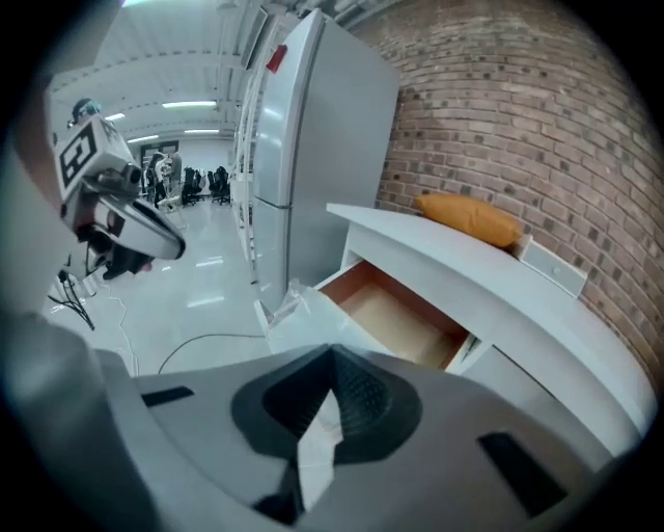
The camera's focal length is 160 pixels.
how much farther pixel [227, 201] is than pixel [435, 177] = 318cm.
depth order pixel [470, 326] vs pixel [212, 264] - farther = Pixel [212, 264].
pixel [222, 148] / pixel [320, 225] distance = 560cm.
distant one of pixel [472, 227], pixel [320, 225] = Pixel [320, 225].
measured distance pixel [212, 264] to pixel [227, 201] = 347cm.
viewer distance to pixel [222, 148] = 350cm.
pixel [470, 326] ↔ pixel [435, 177] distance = 72cm.
